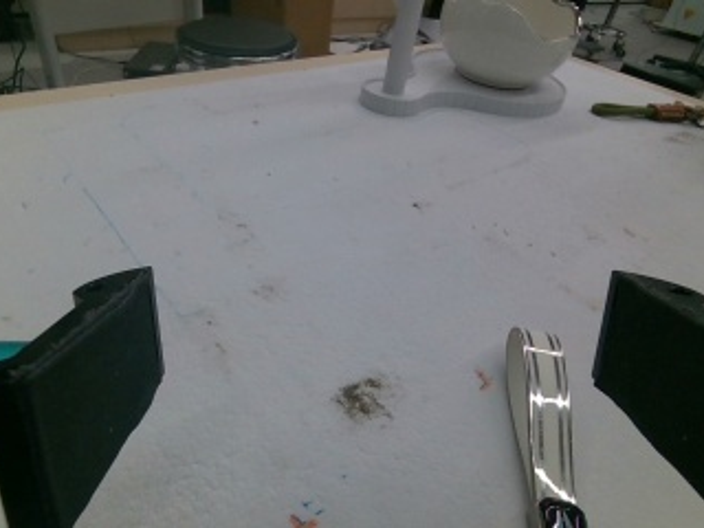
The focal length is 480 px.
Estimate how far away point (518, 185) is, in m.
0.35
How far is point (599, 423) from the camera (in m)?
0.20
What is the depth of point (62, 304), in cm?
21.3
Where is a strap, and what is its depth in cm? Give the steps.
Position in the image: (540, 430)
Edge pixels: (516, 432), (570, 425)
Span in pixels = √((570 - 516)² + (432 - 425)²) = 54 px
Actual span ≈ 2.0 cm
Distance = focal length × actual span / span in pixels = 480 × 2.0 / 54 = 17.8 cm
